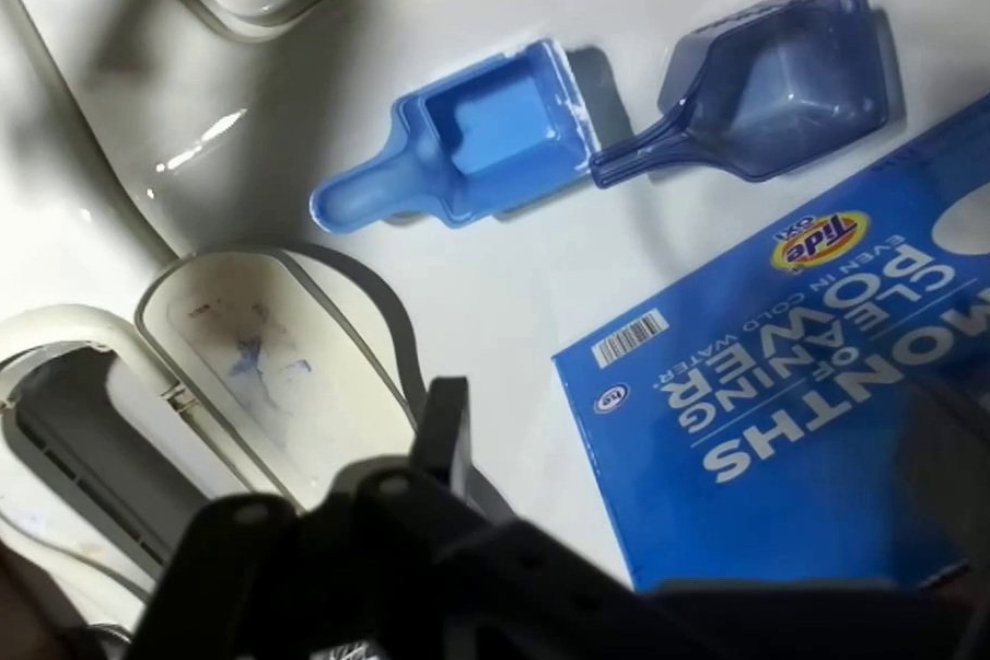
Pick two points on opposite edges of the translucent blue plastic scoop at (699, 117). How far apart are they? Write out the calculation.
Real size ≈ 13.2 cm
Endpoints: (592, 163), (877, 42)
Size in the image = √((877 - 592)² + (163 - 42)²) = 310 px
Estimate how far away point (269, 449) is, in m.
0.43
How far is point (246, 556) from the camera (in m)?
0.10
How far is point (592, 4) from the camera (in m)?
0.38
